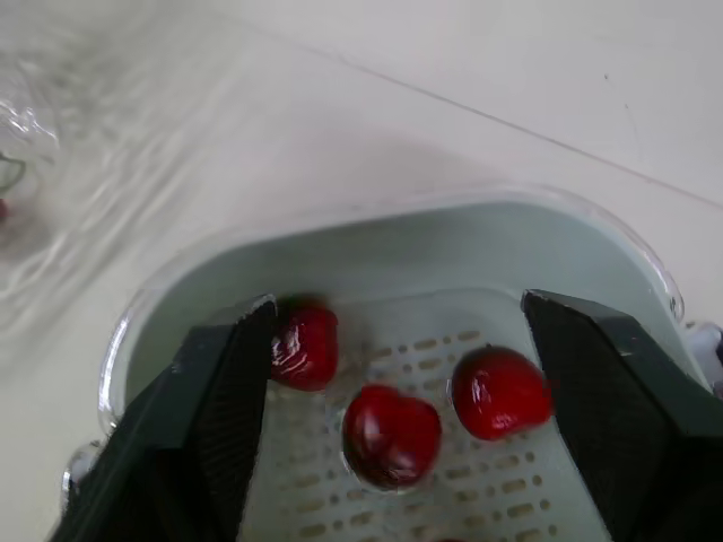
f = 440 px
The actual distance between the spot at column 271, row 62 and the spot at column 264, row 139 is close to 2.1 inches.
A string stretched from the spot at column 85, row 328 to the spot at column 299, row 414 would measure 3.9 inches.
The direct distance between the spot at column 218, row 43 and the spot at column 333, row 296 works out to 7.0 inches.
